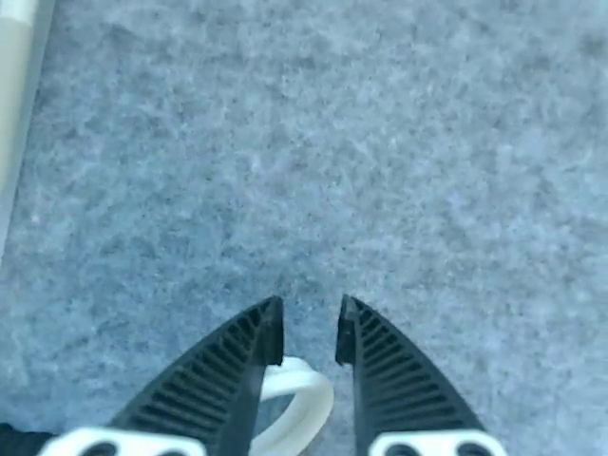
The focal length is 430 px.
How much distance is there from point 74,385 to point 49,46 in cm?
11.7

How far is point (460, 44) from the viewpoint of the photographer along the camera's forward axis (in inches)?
5.63

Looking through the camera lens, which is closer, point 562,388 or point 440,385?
point 440,385

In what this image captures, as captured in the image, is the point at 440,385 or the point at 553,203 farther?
the point at 553,203

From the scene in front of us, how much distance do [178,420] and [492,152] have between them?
0.380 ft

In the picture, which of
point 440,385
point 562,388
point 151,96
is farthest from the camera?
point 151,96

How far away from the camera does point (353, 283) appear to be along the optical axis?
133mm

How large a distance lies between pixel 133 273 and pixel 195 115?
0.182ft

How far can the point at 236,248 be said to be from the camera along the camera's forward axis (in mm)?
136

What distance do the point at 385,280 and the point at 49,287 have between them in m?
0.107

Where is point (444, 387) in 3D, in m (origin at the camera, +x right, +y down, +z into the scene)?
(0.027, 0.033, 0.090)

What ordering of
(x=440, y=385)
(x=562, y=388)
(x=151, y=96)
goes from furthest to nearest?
(x=151, y=96)
(x=562, y=388)
(x=440, y=385)

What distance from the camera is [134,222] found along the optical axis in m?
0.139

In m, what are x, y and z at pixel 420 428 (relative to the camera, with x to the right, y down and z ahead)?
(0.019, 0.037, 0.080)

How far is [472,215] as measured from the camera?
0.134 meters

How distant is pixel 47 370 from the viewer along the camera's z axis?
134 mm

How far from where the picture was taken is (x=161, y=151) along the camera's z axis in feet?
0.468

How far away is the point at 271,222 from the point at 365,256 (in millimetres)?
32

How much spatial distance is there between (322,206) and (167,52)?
0.077 metres

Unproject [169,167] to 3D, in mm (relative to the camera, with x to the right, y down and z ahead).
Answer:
(-48, -20, 142)

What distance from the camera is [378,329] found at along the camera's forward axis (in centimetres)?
10.9

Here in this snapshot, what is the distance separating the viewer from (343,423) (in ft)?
0.406

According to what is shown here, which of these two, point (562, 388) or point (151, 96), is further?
point (151, 96)
